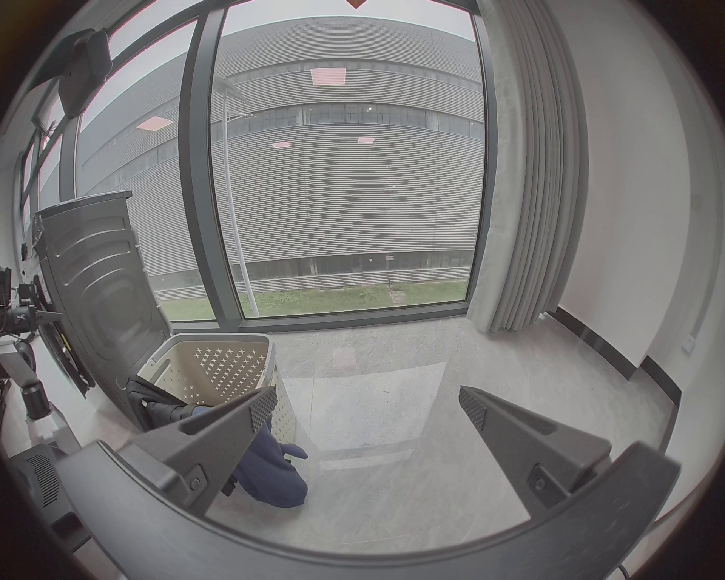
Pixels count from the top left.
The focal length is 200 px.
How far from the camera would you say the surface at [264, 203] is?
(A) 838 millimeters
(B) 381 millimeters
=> (A) 838 millimeters
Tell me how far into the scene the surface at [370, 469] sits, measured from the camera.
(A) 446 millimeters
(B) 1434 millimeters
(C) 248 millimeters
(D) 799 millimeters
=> (A) 446 millimeters
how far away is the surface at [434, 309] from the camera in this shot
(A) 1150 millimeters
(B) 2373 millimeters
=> (A) 1150 millimeters
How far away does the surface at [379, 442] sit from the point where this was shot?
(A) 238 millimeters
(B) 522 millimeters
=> (B) 522 millimeters
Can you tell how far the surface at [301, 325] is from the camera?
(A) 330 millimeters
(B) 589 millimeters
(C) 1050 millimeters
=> (C) 1050 millimeters
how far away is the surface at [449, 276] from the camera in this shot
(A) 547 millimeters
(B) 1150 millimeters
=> (B) 1150 millimeters
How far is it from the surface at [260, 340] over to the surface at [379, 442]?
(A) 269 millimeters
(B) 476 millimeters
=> (B) 476 millimeters
